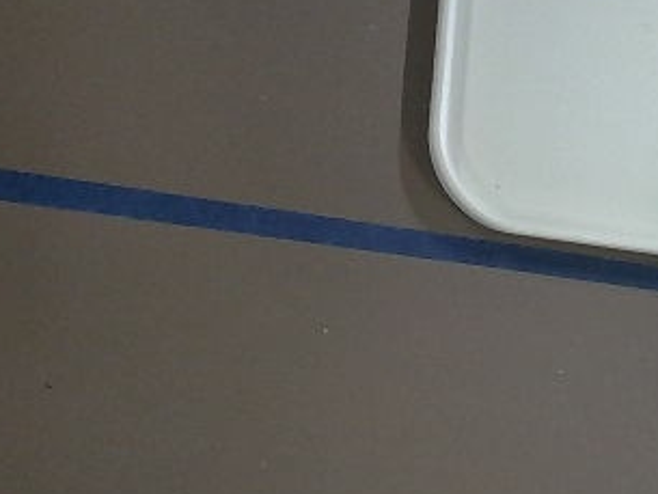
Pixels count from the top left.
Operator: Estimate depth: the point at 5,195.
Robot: roughly 32.3 cm
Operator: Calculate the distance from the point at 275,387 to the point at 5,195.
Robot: roughly 10.2 cm
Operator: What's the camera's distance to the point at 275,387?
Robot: roughly 33.4 cm
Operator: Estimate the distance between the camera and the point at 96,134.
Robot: roughly 33.2 cm
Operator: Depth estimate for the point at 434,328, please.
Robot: roughly 35.0 cm
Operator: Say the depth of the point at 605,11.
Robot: roughly 38.2 cm
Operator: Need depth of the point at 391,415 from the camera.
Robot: roughly 34.2 cm
